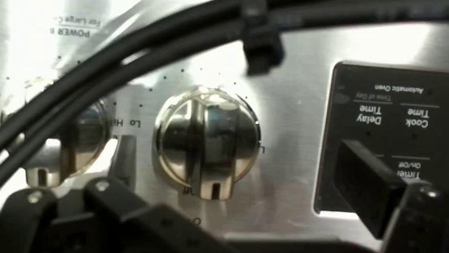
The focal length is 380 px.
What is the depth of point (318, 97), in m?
0.194
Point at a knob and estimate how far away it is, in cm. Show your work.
Pixel: (194, 144)
Edge pixels: (156, 119), (254, 164)
Size in pixels = sqrt((254 - 156)^2 + (164 - 119)^2) = 108 px
Real size: about 5.2 cm
Distance from the camera = focal length * real size / size in pixels = 380 * 5.2 / 108 = 18.3 cm
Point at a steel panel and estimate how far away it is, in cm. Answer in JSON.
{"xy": [288, 97], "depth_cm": 19.4}
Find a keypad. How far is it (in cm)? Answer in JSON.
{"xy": [386, 97], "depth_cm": 19.5}
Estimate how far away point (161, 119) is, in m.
0.186
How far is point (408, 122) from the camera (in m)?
0.198
